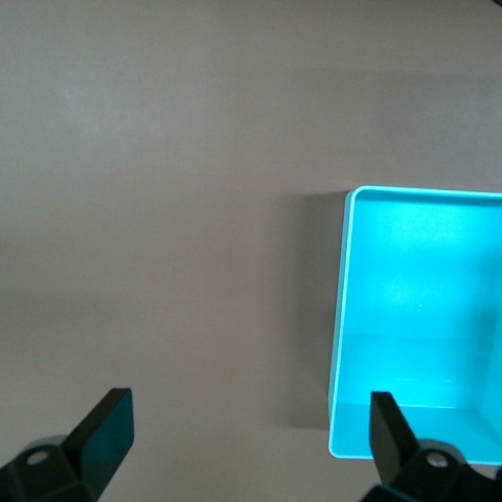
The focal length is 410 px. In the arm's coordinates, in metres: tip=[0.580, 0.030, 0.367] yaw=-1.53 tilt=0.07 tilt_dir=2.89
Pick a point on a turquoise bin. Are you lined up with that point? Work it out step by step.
Turquoise bin: pixel (454, 276)
Going straight down, the gripper lands at: (275, 251)
Gap right in the image ~ 0.225 m
Gap up in the image ~ -0.035 m
Image right, in the arm's axes = (cos(yaw), sin(yaw)) = (cos(-1.53), sin(-1.53)) = (0.041, -0.999)
Image up, in the arm's axes = (-sin(yaw), cos(yaw)) = (0.999, 0.041)
Move = gap right * image right + gap up * image up = 0.225 * (0.041, -0.999) + (-0.035) * (0.999, 0.041) = (-0.026, -0.226) m
Target = tip + move = (0.580, 0.030) + (-0.026, -0.226) = (0.554, -0.196) m
Distance to move = sqrt((-0.026)**2 + (-0.226)**2) = 0.227 m
Lined up (within 0.02 m)? 0.227 >= 0.02, so no
